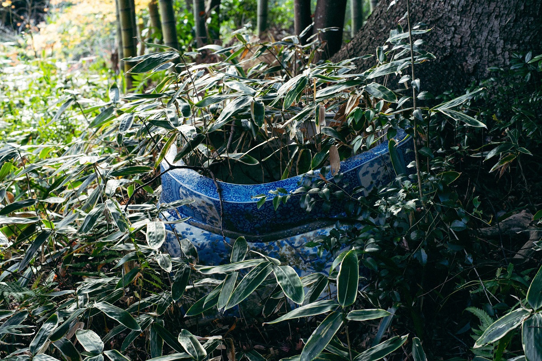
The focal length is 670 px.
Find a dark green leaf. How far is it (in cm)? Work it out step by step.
Pixel: (308, 311)
Opposite edges: (265, 322), (336, 303)
Apparent size = sqrt((336 - 265)**2 + (322 - 303)**2) = 73 px
Actual size ~ 12.9 cm
Depth = focal length * actual size / apparent size = 670 * 12.9 / 73 = 118.4 cm
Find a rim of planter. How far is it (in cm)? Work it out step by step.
Pixel: (246, 192)
Opposite edges: (168, 211), (404, 162)
Apparent size = sqrt((404 - 168)**2 + (211 - 162)**2) = 241 px
Actual size ~ 55.9 cm
Depth = focal length * actual size / apparent size = 670 * 55.9 / 241 = 155.4 cm
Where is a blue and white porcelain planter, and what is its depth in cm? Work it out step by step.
Pixel: (264, 219)
Opposite edges: (169, 228), (412, 157)
Apparent size = sqrt((412 - 169)**2 + (228 - 157)**2) = 253 px
Actual size ~ 58.4 cm
Depth = focal length * actual size / apparent size = 670 * 58.4 / 253 = 154.7 cm
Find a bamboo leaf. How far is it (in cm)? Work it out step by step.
Pixel: (348, 279)
Opposite edges: (344, 306), (352, 249)
Apparent size = sqrt((352 - 344)**2 + (306 - 249)**2) = 58 px
Actual size ~ 10.0 cm
Depth = focal length * actual size / apparent size = 670 * 10.0 / 58 = 115.5 cm
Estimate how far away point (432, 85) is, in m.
1.94
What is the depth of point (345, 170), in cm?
151.8
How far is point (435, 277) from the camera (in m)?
1.46
